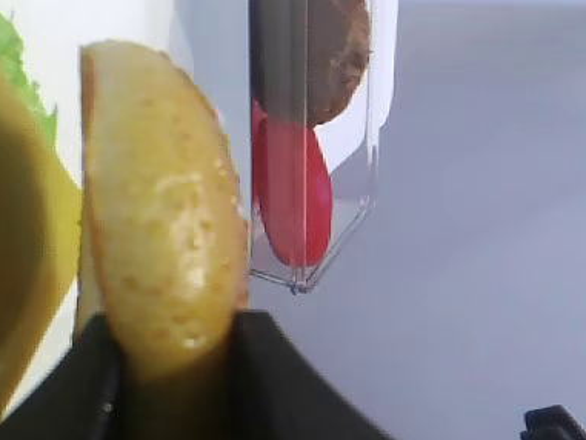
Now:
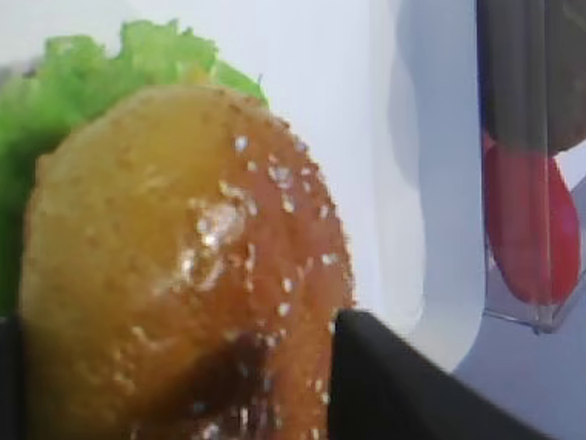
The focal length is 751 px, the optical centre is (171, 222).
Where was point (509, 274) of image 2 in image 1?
[273, 237]
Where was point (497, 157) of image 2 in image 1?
[266, 128]
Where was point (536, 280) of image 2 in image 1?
[294, 244]
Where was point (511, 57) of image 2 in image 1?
[278, 32]
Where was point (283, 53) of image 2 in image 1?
[51, 0]
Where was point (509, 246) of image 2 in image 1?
[273, 213]
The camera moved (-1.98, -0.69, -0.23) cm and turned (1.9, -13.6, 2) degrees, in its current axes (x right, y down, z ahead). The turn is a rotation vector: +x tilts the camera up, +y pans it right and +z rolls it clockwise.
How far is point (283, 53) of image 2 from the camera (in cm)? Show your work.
Same point in image 1: (51, 0)
Lens distortion: small
With the camera's turn undone = (51, 0) rotated by (-1.9, 13.6, -2) degrees = (224, 30)
Parallax in x = 224 − 283 = -59 px
Pixels from centre = 224 − 171 = 53 px
Depth = (focal length × move right − pixels from centre × move ahead) / parallax = (751 × (-1.98) − 53 × (-0.23)) / (-59) = (-1486.98 − (-12.19)) / (-59) = -1474.79 / (-59) = 25.0 cm
